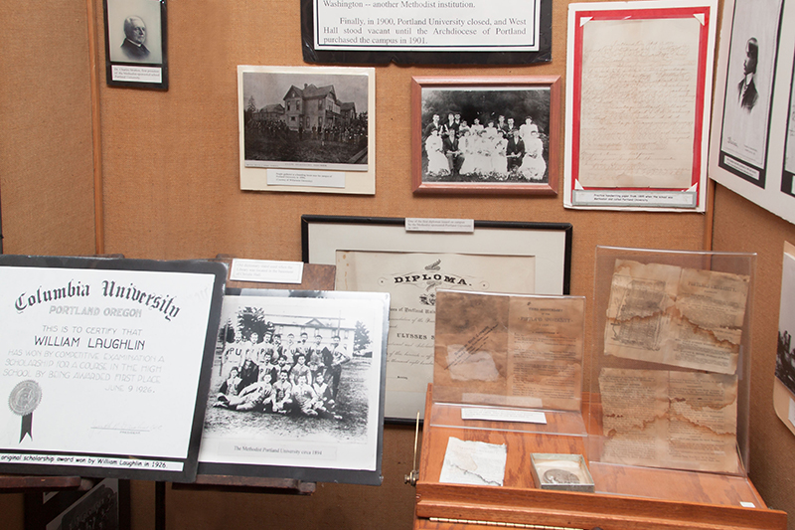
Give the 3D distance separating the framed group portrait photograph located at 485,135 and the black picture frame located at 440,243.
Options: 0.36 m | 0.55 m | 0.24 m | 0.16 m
0.24 m
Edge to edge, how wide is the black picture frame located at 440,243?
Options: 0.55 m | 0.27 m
0.55 m
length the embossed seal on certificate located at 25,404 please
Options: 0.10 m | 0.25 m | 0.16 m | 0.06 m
0.10 m
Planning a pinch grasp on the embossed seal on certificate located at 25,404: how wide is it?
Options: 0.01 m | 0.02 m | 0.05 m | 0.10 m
0.05 m
